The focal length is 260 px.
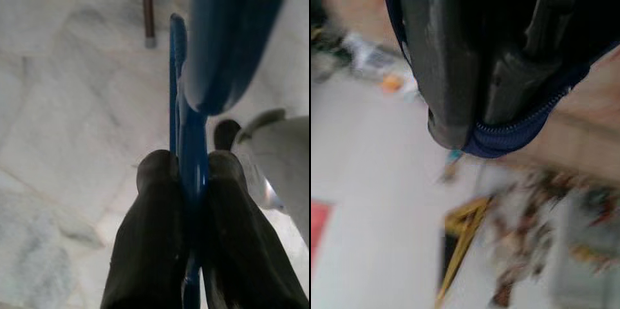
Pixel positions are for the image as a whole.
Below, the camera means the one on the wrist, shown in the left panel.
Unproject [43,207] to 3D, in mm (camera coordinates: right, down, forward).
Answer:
(-283, 136, 688)

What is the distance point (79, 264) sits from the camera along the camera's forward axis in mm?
692

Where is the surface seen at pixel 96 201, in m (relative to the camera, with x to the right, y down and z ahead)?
(-0.143, 0.115, 0.661)

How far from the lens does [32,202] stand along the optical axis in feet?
2.271

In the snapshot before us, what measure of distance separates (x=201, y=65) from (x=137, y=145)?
0.559 meters

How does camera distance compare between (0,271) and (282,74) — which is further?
(0,271)

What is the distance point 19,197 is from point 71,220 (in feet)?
0.495

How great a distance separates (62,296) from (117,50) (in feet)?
2.124

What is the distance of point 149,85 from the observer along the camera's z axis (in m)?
0.599

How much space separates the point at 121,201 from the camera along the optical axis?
64.9 centimetres

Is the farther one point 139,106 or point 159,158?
point 139,106

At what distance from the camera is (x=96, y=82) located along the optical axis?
2.034 feet

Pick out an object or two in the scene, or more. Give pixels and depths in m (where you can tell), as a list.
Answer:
- pale floor (45, 128): 0.658 m
- thin blue hanger (187, 96)

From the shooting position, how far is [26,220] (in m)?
0.702

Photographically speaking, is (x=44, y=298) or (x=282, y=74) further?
(x=44, y=298)

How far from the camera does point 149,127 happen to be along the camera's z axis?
0.613 metres

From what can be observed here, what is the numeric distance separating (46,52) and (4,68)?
0.116 metres

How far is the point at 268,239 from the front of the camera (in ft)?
0.196
